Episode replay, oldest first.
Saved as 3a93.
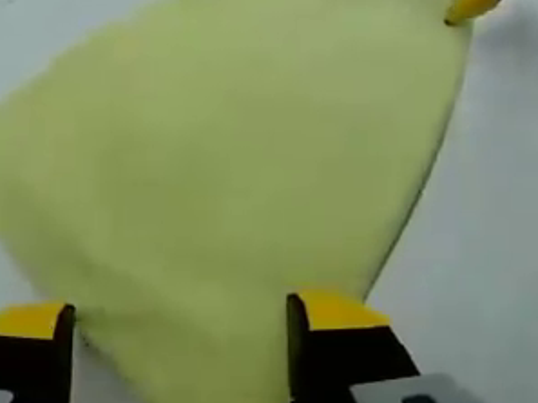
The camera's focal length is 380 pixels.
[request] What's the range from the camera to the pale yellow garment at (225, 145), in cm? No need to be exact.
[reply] 18 cm
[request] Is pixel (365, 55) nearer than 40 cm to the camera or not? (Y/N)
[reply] Y
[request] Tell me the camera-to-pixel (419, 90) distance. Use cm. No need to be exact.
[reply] 22 cm
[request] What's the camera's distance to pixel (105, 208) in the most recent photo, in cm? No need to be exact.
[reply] 15 cm
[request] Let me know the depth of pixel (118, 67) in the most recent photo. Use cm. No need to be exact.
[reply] 21 cm
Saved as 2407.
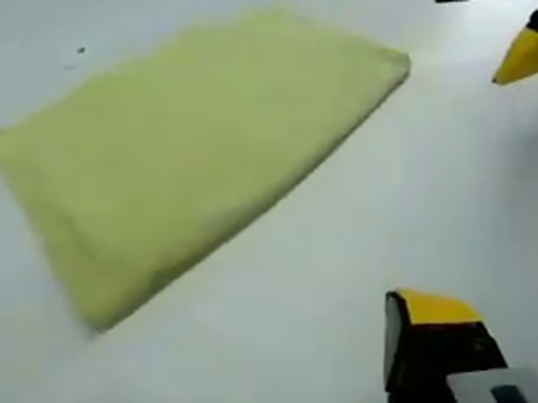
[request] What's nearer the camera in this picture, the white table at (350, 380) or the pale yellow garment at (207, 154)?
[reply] The white table
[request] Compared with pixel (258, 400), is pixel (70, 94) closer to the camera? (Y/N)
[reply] N
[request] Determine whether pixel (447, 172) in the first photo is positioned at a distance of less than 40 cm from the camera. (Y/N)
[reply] Y
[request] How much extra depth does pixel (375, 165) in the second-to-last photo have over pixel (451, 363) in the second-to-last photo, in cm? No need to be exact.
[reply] 5 cm
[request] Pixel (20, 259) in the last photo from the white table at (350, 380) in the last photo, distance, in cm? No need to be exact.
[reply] 21 cm
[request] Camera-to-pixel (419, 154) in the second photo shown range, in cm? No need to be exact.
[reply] 29 cm
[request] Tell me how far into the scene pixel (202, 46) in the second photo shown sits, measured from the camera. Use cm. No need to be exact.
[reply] 38 cm
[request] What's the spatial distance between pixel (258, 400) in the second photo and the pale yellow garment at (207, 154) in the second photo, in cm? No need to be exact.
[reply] 17 cm
